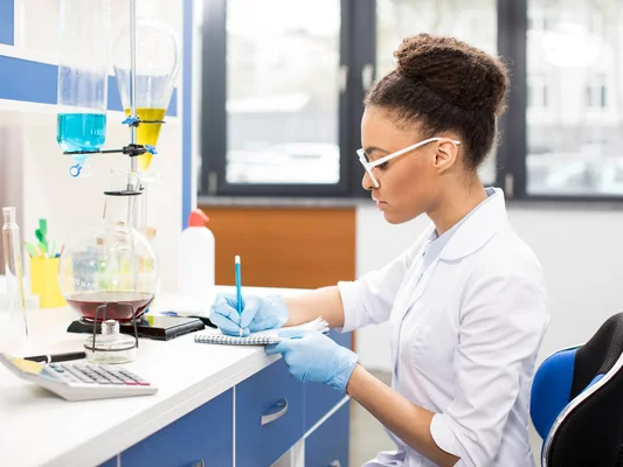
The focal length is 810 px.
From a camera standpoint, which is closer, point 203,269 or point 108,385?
point 108,385

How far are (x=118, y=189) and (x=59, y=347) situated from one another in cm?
29

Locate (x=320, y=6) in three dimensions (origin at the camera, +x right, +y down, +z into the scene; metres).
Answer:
(0.05, -1.15, 4.11)

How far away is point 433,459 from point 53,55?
105 centimetres

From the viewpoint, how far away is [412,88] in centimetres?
140

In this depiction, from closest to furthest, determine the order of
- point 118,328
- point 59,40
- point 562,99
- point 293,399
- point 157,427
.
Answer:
1. point 157,427
2. point 118,328
3. point 293,399
4. point 59,40
5. point 562,99

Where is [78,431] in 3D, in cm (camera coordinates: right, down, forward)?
(-26, 22, 90)

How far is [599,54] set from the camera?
12.6ft

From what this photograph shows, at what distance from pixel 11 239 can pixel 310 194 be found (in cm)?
296

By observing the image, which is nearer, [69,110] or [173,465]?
[173,465]

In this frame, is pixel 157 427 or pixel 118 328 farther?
pixel 118 328

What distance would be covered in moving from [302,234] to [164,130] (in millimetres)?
2096

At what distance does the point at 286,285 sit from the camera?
4.12m

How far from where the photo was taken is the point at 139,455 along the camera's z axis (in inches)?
39.4

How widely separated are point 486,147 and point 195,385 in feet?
2.25

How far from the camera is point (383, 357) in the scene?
158 inches

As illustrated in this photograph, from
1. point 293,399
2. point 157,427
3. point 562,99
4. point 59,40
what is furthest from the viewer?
point 562,99

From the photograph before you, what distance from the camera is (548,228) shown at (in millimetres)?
3836

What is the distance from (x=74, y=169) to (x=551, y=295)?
285 centimetres

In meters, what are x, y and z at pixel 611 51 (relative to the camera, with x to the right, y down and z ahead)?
(1.42, -0.86, 3.83)

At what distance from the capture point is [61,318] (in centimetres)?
159

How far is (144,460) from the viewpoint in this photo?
101 centimetres

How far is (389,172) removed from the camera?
1.43 m
